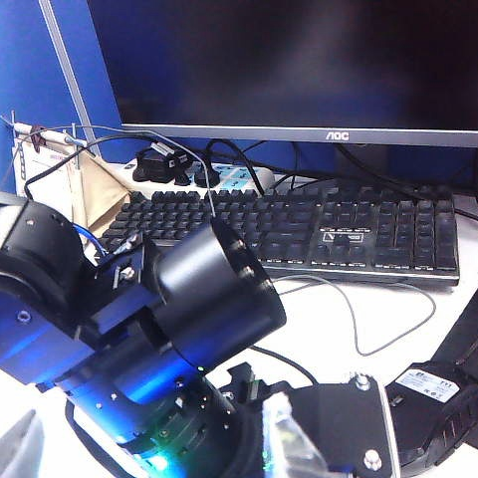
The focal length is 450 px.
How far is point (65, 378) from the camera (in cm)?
20.7
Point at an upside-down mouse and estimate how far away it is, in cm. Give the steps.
Position in the image: (434, 393)
Edges: (432, 362), (449, 455)
Size in pixels = √((449 − 432)² + (455 − 362)²) = 95 px
Physical size ≈ 6.7 cm
Distance from the camera = focal length × physical size ÷ size in pixels = 450 × 6.7 ÷ 95 = 31.7 cm
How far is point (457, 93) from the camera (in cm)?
41.7
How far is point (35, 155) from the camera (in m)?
0.685
